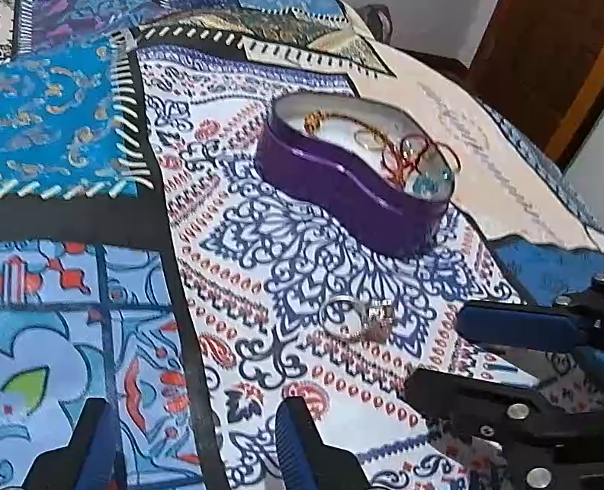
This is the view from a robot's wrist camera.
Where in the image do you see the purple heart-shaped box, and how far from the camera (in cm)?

349,199, 21.9 cm

